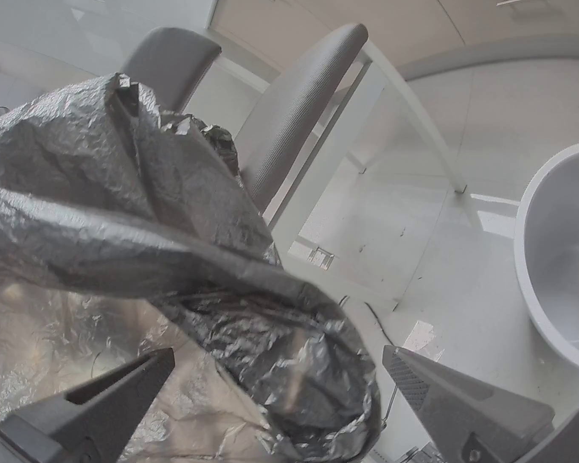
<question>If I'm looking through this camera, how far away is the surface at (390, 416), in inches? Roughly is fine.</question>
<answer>I'd say 14 inches.</answer>
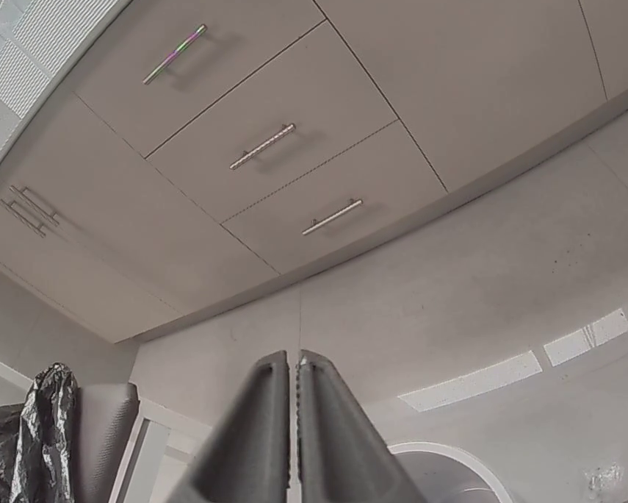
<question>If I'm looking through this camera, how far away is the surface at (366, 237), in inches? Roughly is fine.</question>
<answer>I'd say 38 inches.</answer>
